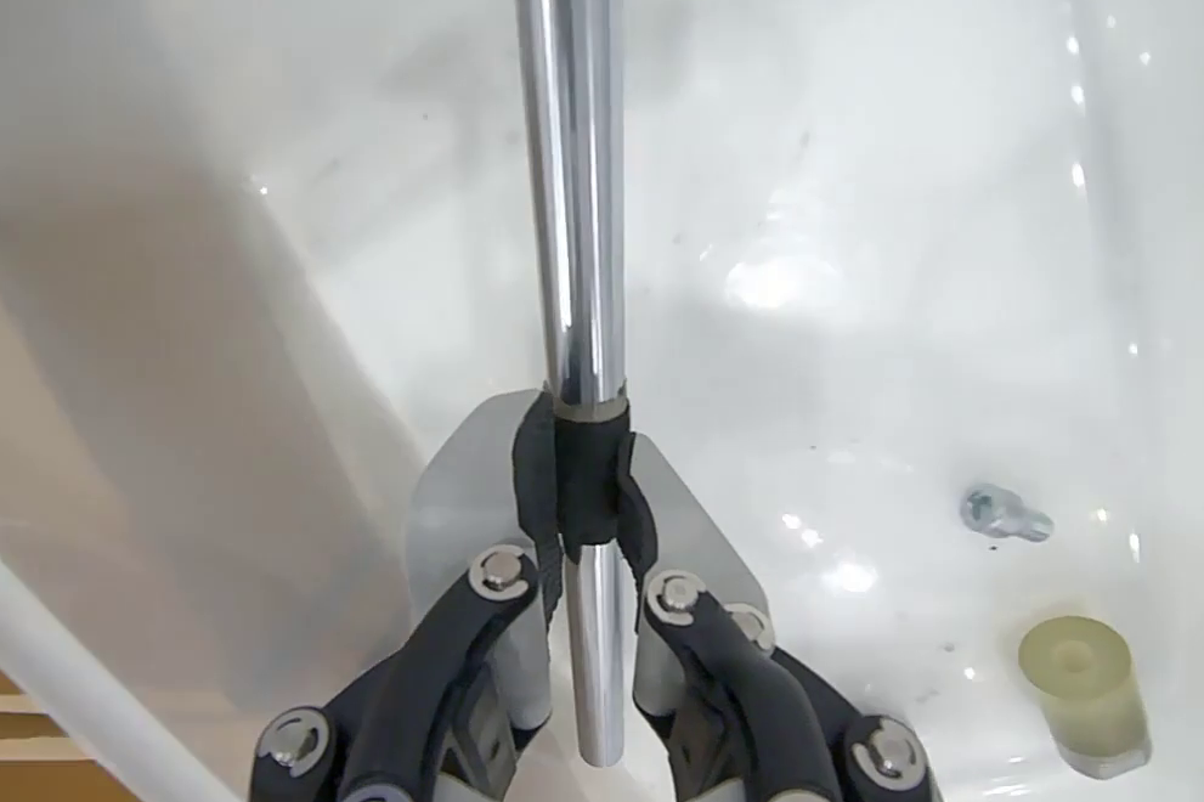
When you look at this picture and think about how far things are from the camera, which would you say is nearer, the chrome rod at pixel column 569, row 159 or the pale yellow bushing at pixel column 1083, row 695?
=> The chrome rod.
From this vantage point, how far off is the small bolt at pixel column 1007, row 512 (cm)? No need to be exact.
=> 14 centimeters.
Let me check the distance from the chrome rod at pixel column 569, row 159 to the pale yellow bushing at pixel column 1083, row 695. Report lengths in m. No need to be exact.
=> 0.19 meters.
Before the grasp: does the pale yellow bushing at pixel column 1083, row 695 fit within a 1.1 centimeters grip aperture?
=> No.
